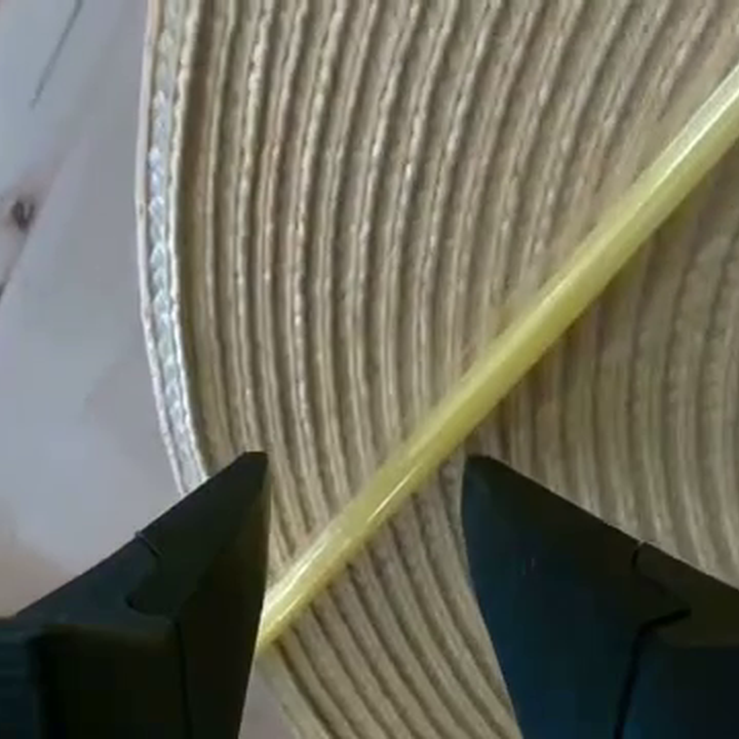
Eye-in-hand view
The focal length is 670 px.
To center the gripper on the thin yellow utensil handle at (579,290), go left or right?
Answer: right
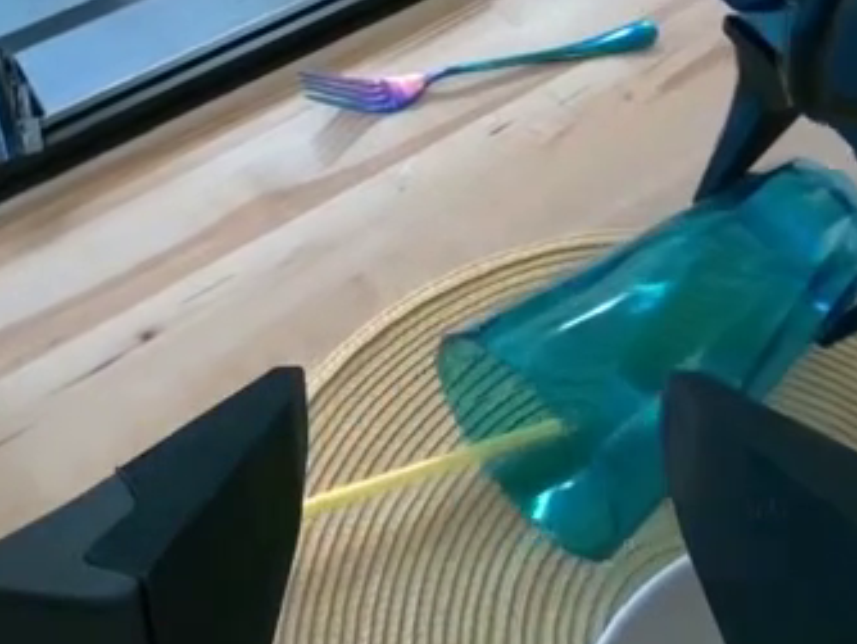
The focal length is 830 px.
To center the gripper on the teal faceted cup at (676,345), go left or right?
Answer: right
